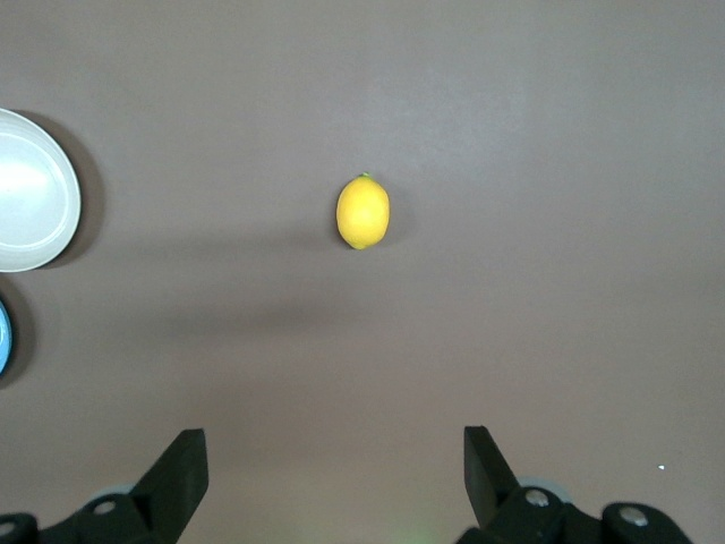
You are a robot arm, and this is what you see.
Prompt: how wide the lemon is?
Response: 6.3 centimetres

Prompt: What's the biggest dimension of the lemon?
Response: 9.0 centimetres

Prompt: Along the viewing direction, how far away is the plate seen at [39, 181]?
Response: 54.5 centimetres

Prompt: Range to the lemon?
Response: 51.1 centimetres

